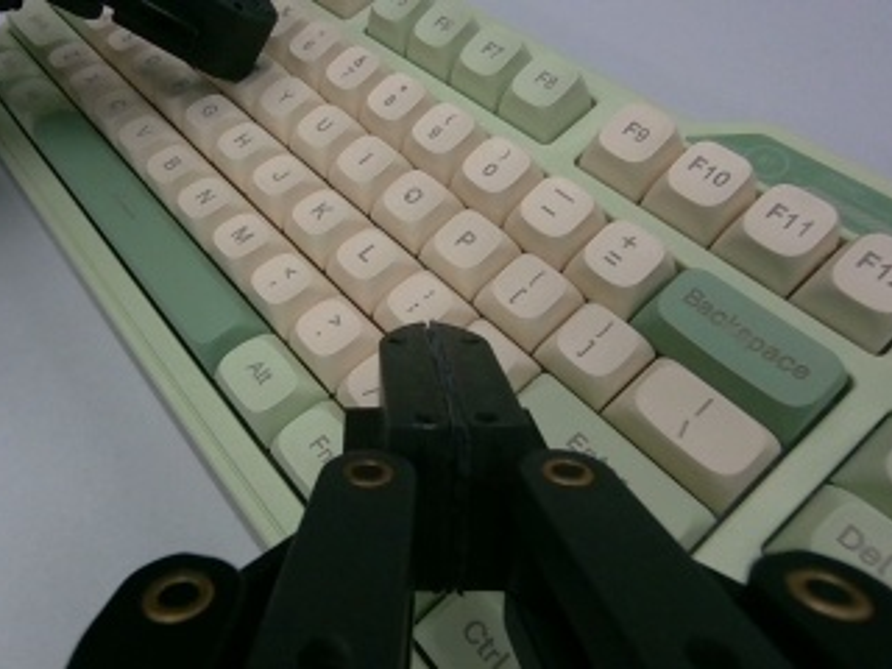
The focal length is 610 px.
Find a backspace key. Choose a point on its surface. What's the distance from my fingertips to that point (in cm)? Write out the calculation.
Where the fingertips would meet: at (423, 369), depth ≈ 11.2 cm
Backspace key: at (748, 347), depth ≈ 11.4 cm
Forward = object depth - fingertip depth = 11.4 - 11.2 = 0.2 cm
Right of the fingertips ≈ 6.2 cm
Down from the fingertips ≈ -0.4 cm
Straight-line distance = sqrt(forward^2 + right^2 + down^2) = sqrt(0.2^2 + 6.2^2 + (-0.4)^2) = 6.2 cm
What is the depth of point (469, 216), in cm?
14.4
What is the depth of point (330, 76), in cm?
17.5
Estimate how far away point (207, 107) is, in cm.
18.2
